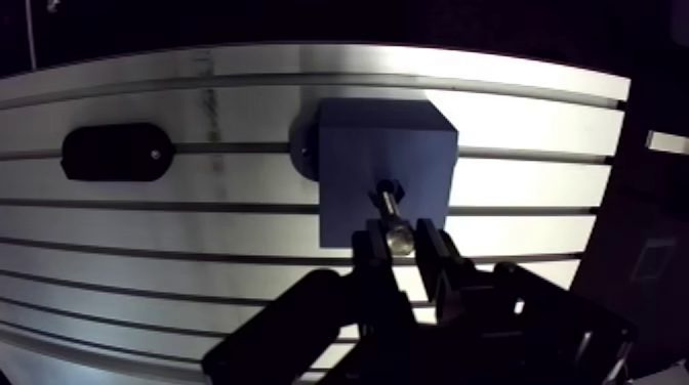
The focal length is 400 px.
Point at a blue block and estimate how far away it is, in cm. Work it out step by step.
Position in the image: (386, 138)
Opposite edges: (318, 173), (452, 173)
Size in pixels = 452 - 318 = 134 px
Physical size: about 7.4 cm
Distance = focal length * physical size / size in pixels = 400 * 7.4 / 134 = 22.1 cm
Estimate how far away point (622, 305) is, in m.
1.672
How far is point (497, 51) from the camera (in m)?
0.245
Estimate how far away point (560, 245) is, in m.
0.316
